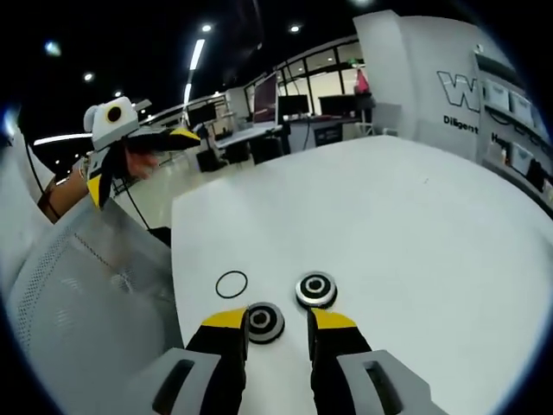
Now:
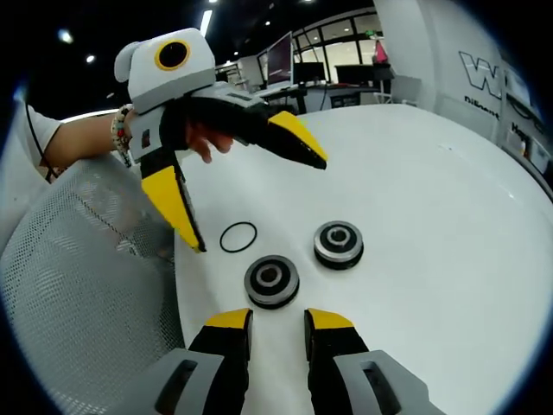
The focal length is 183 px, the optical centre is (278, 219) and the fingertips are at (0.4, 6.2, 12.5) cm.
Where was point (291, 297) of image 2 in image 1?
[279, 334]
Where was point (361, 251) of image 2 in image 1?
[335, 294]
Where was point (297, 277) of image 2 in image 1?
[283, 319]
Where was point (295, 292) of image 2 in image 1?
[281, 330]
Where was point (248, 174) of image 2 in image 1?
[237, 222]
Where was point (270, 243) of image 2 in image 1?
[259, 289]
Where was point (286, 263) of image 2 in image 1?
[273, 308]
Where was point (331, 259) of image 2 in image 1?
[310, 304]
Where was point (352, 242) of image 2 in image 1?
[326, 289]
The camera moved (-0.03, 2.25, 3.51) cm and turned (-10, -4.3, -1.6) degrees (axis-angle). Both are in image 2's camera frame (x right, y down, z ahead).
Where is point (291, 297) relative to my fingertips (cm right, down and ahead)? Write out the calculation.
Same point in image 1: (279, 334)
Lens distortion: too large to triangulate
Depth by eye ≈ 12.8 cm
Right of the camera ≈ 0.9 cm
Down from the camera ≈ 5.8 cm
Offset = (right, down, depth) − fingertips = (0.9, 5.8, 12.8) − (0.4, 6.2, 12.5) = (0.5, -0.4, 0.3) cm
Is that point where the fingertips would close? yes
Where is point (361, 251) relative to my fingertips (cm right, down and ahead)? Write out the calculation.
Same point in image 1: (335, 294)
Lens distortion: small
Corrected for the turn = (335, 294) rotated by (10, 4.3, 1.6) degrees = (345, 262)
Parallax in x = 345 − 361 = -16 px
Pixels from centre = 345 − 278 = 67 px
Depth = (focal length × move right − pixels from centre × move ahead) / parallax = (183 × (-0.03) − 67 × 3.51) / (-16) = (-5.49 − 235.17) / (-16) = -240.66 / (-16) = 15.0 cm
Right of the camera ≈ 7.4 cm
Down from the camera ≈ 2.8 cm
Offset = (right, down, depth) − fingertips = (7.4, 2.8, 15.0) − (0.4, 6.2, 12.5) = (7.0, -3.4, 2.5) cm
Is that point where the fingertips would close? no
